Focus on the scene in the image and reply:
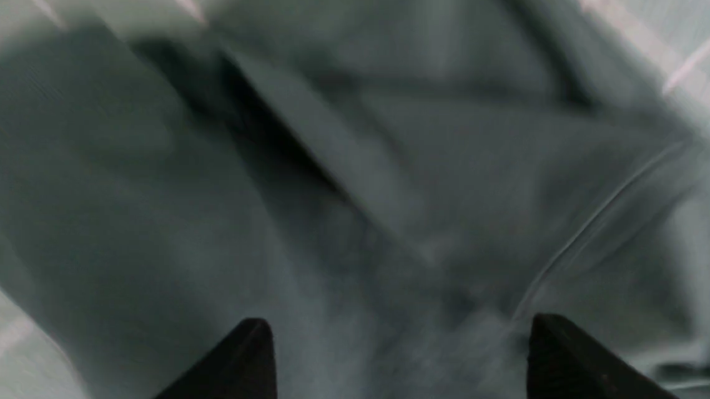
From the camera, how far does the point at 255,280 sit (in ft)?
0.590

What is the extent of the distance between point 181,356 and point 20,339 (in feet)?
0.196

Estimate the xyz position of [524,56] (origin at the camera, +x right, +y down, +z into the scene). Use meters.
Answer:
(0.063, -0.053, 0.211)

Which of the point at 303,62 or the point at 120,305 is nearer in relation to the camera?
the point at 120,305

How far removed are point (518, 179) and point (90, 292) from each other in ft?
0.475

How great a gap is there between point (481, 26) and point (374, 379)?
0.438ft

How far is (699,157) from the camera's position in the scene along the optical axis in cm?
17.5

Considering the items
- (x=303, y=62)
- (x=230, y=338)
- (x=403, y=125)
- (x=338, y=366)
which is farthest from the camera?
(x=303, y=62)

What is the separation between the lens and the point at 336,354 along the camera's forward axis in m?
0.171

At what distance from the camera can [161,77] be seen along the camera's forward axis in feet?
0.685

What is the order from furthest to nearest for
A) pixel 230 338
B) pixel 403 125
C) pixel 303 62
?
pixel 303 62, pixel 403 125, pixel 230 338

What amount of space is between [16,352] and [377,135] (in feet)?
0.465

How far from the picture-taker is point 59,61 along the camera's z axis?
0.212 meters

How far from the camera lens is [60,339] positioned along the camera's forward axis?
0.641ft

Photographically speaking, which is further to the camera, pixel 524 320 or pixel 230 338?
pixel 524 320

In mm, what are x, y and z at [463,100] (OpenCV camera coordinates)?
(38, -35, 198)

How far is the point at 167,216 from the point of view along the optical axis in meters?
0.190

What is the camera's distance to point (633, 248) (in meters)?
0.164

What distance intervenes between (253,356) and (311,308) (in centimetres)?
7.1

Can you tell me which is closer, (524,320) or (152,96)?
(524,320)

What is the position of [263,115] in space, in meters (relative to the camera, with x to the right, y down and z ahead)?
(-0.030, -0.028, 0.189)

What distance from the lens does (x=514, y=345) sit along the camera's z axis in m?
0.175

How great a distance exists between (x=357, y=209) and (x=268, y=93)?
0.152 feet
